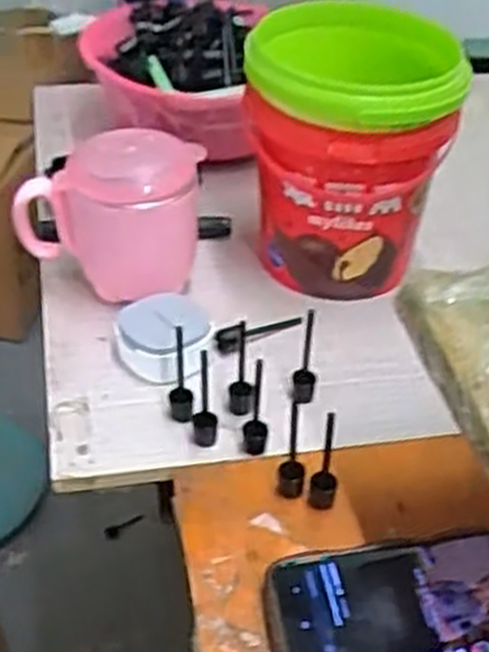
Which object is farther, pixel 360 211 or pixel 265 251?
pixel 265 251

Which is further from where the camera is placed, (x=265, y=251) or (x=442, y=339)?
(x=265, y=251)

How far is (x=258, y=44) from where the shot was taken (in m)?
0.568

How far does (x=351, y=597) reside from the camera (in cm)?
41.8

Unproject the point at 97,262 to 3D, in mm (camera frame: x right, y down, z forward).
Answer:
(-94, -40, 606)

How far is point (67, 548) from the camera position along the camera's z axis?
4.302 feet

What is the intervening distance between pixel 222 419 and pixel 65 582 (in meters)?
0.844

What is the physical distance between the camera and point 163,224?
22.49 inches

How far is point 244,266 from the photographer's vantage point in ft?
2.154

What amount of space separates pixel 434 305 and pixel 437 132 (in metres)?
0.191

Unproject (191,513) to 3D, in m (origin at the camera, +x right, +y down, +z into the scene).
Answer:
(-0.028, 0.098, 0.474)

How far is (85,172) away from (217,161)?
7.46 inches

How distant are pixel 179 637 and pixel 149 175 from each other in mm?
810

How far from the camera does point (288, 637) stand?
40.0 centimetres

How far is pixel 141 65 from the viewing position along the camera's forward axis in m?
0.748

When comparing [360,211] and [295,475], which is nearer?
[295,475]

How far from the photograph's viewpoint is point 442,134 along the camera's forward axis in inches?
21.80

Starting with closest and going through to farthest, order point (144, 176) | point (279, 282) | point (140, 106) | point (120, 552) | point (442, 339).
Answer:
1. point (442, 339)
2. point (144, 176)
3. point (279, 282)
4. point (140, 106)
5. point (120, 552)

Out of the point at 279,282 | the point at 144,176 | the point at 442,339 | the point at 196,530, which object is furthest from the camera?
the point at 279,282

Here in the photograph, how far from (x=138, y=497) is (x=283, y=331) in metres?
0.818

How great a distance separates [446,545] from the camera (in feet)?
1.439

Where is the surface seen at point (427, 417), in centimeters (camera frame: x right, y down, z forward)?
(10.8, 5.4, 53.4)

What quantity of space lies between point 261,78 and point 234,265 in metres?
0.151
